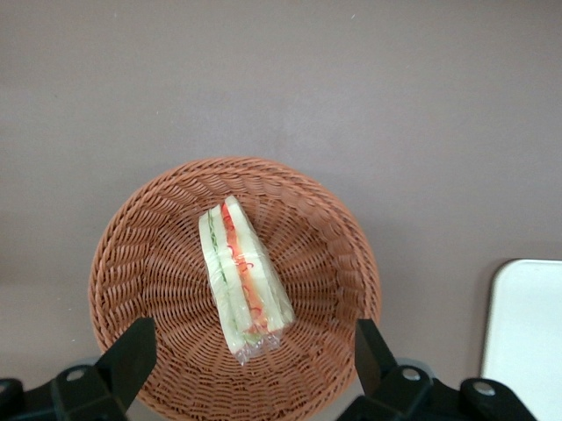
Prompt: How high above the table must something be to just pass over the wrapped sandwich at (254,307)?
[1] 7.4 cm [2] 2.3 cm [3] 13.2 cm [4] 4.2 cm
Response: [3] 13.2 cm

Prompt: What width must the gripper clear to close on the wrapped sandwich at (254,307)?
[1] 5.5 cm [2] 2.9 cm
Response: [1] 5.5 cm

